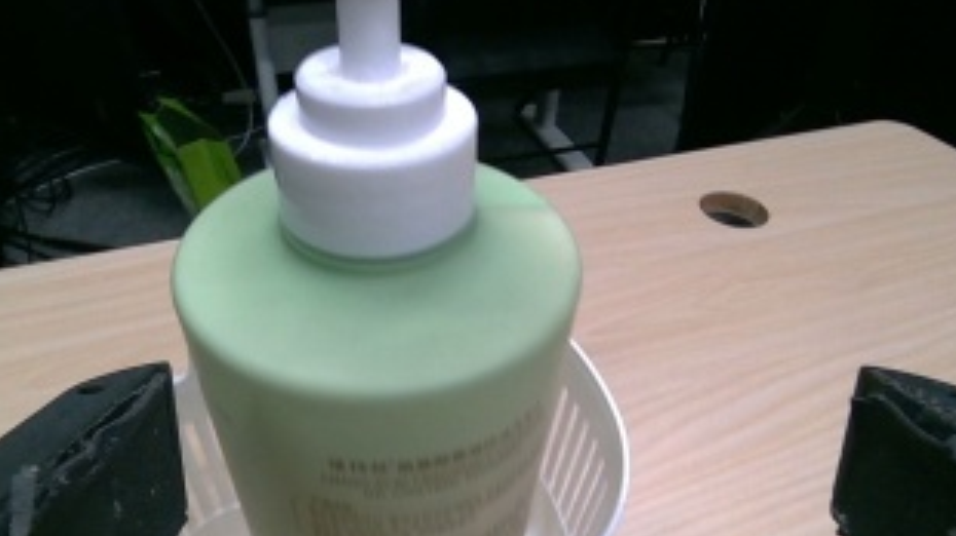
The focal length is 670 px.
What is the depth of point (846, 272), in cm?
44.1
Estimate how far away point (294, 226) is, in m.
0.118
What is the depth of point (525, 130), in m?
1.892
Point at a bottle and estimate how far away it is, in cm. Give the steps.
Position in the image: (377, 278)
Edges: (198, 378), (575, 252)
Span in the image = √((575 - 198)² + (378 - 252)²) = 397 px
Actual span ≈ 7.1 cm
Distance from the camera = focal length · actual span / span in the image = 670 · 7.1 / 397 = 12.0 cm
